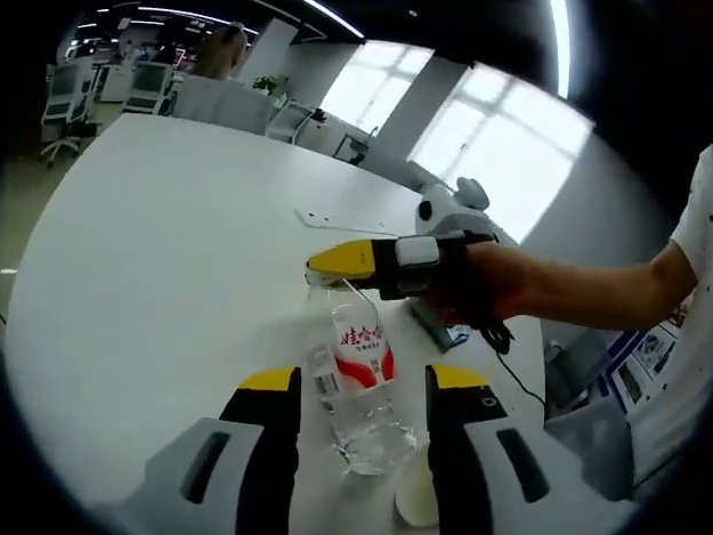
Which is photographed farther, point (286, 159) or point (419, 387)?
point (286, 159)

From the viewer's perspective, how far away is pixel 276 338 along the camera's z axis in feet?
0.682

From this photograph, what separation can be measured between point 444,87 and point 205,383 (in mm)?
3521

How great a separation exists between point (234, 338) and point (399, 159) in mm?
3149

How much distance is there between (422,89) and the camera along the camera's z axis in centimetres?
253.6

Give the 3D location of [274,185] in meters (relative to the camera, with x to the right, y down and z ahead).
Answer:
(-0.176, -0.174, 0.470)

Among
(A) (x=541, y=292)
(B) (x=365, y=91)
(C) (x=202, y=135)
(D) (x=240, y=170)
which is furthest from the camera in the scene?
(B) (x=365, y=91)

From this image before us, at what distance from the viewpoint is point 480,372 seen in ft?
1.079

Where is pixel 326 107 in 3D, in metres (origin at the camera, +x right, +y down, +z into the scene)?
(-0.577, -2.964, 3.737)

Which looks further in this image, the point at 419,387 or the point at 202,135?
the point at 202,135

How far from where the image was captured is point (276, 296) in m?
0.249

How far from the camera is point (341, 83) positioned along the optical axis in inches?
137.44

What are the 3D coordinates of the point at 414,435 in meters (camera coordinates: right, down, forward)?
(0.055, 0.165, 0.188)

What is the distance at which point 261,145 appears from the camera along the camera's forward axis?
2.186 feet

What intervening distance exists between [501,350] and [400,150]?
3017 millimetres

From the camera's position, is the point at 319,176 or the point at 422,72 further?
the point at 422,72

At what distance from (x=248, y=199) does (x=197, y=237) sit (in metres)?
0.154

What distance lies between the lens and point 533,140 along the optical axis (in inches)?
71.09

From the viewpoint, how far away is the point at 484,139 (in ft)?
7.189

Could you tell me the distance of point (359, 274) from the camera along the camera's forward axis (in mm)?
175

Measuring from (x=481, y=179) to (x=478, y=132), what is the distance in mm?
600

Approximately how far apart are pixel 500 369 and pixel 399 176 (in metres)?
2.888

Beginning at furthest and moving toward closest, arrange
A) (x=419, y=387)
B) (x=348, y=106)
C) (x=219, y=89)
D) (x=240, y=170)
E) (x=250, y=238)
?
(x=348, y=106) → (x=219, y=89) → (x=240, y=170) → (x=250, y=238) → (x=419, y=387)
